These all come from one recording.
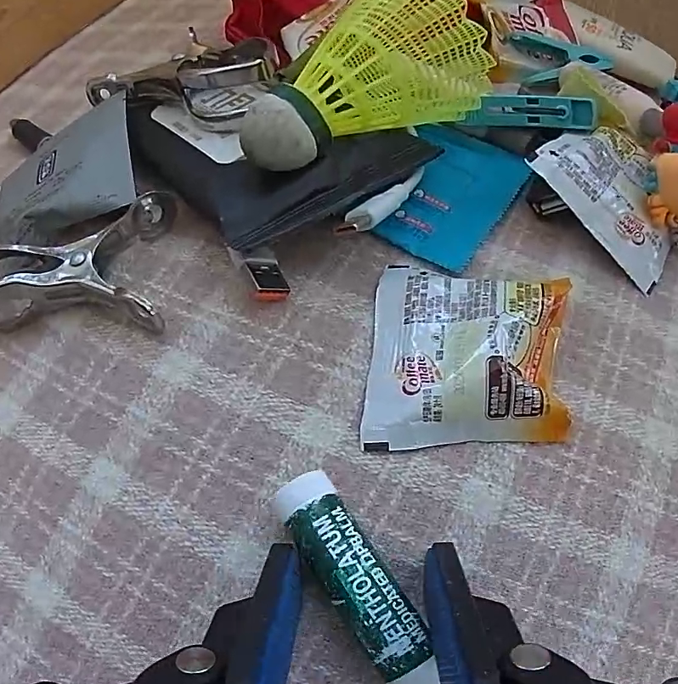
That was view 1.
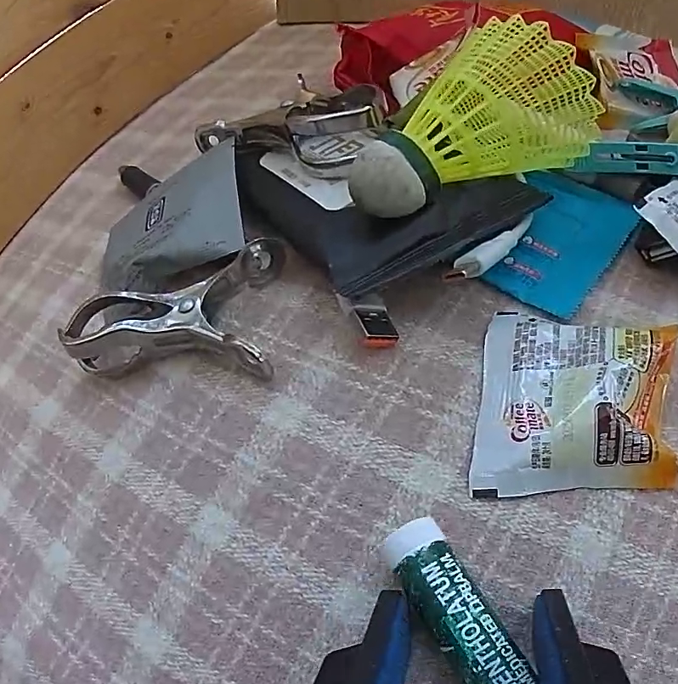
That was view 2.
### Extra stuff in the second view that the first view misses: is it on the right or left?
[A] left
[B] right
[A] left

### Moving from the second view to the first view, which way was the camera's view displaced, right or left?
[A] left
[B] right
[B] right

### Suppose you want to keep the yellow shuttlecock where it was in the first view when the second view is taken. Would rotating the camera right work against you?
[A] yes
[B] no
[B] no

